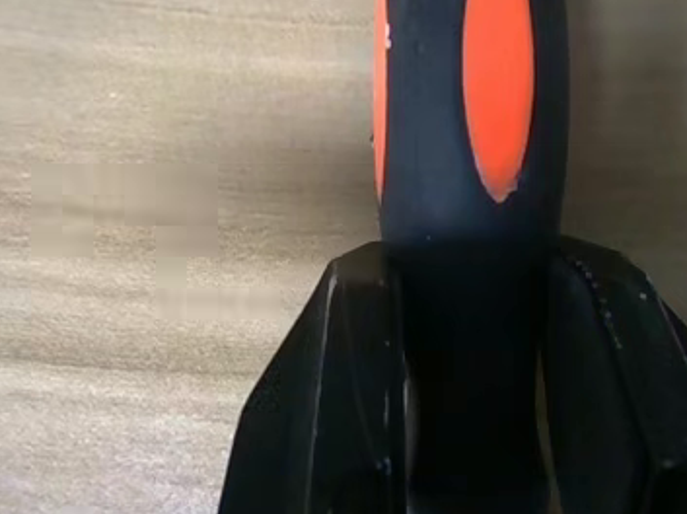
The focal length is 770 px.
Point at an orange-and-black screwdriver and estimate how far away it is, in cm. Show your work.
Pixel: (468, 98)
Endpoints: (382, 239), (553, 239)
Apparent size = 553 - 382 = 171 px
True size ≈ 2.0 cm
Distance from the camera = focal length × true size / apparent size = 770 × 2.0 / 171 = 9.0 cm
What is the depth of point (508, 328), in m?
0.089
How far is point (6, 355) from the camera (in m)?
0.114
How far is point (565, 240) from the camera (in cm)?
9.5
